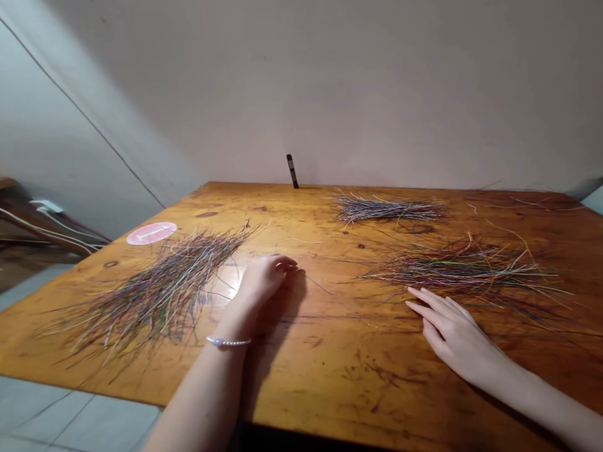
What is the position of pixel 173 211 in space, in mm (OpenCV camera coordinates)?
(-372, -57, 648)

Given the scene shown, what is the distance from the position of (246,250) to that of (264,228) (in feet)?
0.302

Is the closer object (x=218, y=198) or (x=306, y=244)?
(x=306, y=244)

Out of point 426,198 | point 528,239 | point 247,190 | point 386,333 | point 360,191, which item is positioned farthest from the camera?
point 247,190

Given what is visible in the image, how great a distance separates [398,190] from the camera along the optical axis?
61.0 centimetres

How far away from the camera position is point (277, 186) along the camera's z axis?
0.717 m

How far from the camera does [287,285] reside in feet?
1.180

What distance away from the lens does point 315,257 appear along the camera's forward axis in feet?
1.338

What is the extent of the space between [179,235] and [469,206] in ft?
2.502

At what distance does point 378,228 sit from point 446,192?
32.2 centimetres

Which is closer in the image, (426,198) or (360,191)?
(426,198)

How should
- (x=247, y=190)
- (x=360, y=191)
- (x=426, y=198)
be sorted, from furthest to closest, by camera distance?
(x=247, y=190), (x=360, y=191), (x=426, y=198)

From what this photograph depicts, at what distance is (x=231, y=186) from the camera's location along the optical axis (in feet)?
2.478

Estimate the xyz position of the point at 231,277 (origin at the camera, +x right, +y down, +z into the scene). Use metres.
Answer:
(-0.129, 0.128, 0.393)

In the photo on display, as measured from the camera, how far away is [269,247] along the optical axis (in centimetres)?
45.3

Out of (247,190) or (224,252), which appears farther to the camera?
(247,190)

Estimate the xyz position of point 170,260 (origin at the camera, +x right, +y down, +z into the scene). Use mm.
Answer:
(-260, 94, 442)

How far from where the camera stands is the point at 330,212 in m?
0.545

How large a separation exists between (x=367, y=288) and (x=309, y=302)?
103 millimetres

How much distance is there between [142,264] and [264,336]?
0.330 metres

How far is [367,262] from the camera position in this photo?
1.242ft

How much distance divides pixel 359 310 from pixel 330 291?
5.9 cm

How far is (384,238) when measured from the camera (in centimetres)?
42.8
